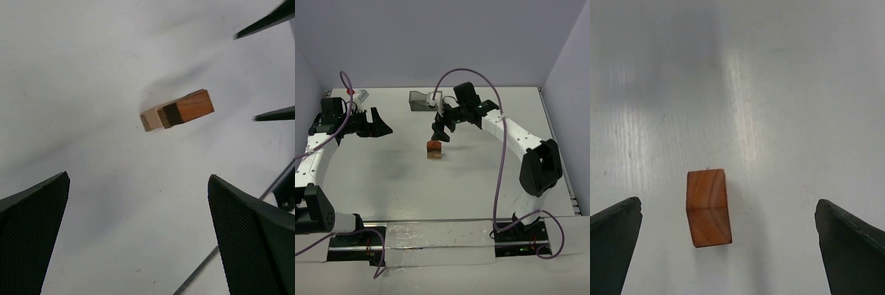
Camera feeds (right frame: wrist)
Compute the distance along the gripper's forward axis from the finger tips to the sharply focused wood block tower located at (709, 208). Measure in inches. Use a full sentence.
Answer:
In the pointing direction, the distance still to close between the jaws and the sharply focused wood block tower located at (709, 208) is 1.6 in.
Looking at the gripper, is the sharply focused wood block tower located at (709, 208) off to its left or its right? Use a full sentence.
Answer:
Relative to the gripper, the sharply focused wood block tower located at (709, 208) is on the left.
